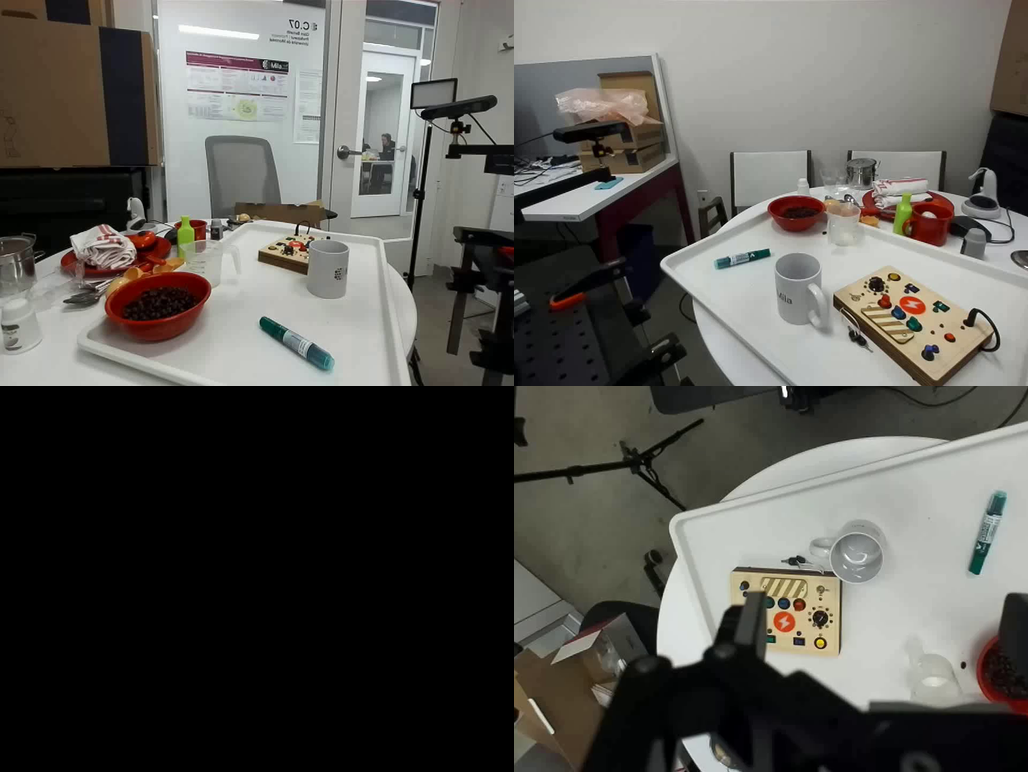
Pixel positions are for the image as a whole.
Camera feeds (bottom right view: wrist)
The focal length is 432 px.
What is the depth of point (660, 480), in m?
1.679
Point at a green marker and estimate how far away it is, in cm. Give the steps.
Pixel: (988, 533)
Edges: (972, 572), (1001, 492)
Apparent span = sqrt((1001 - 972)**2 + (572 - 492)**2) = 85 px
True span ~ 13.5 cm
Distance = focal length * true span / apparent span = 432 * 13.5 / 85 = 68.6 cm
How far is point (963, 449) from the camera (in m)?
0.664
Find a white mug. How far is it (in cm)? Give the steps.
Pixel: (859, 551)
Edges: (831, 566), (883, 539)
Apparent span = sqrt((883 - 831)**2 + (566 - 539)**2) = 59 px
True span ~ 9.2 cm
Distance = focal length * true span / apparent span = 432 * 9.2 / 59 = 67.4 cm
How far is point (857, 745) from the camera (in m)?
0.077
